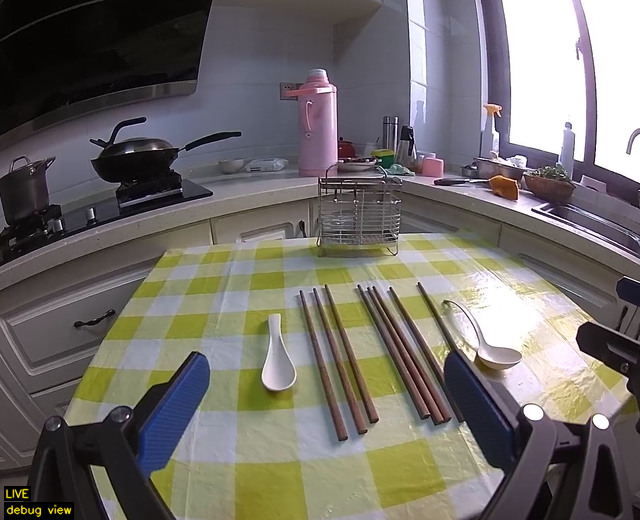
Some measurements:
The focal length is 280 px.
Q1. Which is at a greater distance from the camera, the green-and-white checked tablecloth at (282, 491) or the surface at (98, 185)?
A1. surface at (98, 185)

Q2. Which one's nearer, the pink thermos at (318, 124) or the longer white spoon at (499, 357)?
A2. longer white spoon

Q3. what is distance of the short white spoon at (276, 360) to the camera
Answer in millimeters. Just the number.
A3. 293

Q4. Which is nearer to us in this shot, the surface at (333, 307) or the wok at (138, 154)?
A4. surface at (333, 307)

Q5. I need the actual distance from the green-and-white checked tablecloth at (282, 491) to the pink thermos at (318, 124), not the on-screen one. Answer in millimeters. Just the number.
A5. 898

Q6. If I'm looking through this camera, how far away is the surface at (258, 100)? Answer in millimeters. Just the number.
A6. 1147

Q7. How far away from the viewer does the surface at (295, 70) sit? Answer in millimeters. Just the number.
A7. 1180

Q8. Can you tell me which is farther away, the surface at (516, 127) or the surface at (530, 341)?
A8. surface at (516, 127)

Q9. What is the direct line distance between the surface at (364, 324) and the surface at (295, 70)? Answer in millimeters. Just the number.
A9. 1325

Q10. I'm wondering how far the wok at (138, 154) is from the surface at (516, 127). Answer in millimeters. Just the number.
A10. 1585

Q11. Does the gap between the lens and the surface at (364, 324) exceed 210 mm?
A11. Yes

